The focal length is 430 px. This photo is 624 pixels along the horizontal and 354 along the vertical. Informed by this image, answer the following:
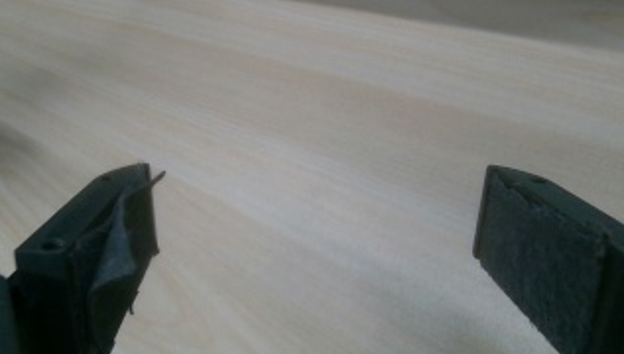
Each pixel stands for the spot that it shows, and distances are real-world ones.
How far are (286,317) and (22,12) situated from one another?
327 millimetres

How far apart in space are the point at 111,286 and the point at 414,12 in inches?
7.68

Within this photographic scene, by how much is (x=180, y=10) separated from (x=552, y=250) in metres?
0.252

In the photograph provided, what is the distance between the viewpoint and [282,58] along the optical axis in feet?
0.717

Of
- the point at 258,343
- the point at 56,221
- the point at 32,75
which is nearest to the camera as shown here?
the point at 56,221

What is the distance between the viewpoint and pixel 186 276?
0.553 ft

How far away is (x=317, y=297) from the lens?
15.4 cm

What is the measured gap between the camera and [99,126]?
0.224 meters

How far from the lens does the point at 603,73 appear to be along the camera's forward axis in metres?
0.175

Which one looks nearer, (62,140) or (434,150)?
(434,150)

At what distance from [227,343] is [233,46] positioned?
0.155 meters

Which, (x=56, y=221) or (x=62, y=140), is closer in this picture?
(x=56, y=221)

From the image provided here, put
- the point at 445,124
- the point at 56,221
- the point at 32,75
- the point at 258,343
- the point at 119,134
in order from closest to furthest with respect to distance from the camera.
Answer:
the point at 56,221, the point at 258,343, the point at 445,124, the point at 119,134, the point at 32,75

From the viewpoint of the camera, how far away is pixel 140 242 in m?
0.084

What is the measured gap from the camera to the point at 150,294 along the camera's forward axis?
16.8 centimetres

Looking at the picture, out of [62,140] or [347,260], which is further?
[62,140]

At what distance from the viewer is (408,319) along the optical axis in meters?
0.144

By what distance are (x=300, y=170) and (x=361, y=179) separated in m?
0.026

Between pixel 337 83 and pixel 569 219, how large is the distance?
140 mm

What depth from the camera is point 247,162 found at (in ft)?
0.625

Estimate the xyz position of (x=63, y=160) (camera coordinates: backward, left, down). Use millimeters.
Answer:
(-217, 132, -9)

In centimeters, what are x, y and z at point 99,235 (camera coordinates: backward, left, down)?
(-6.8, 3.5, 1.0)

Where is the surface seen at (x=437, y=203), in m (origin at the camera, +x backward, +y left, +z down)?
(-0.162, -0.046, 0.010)
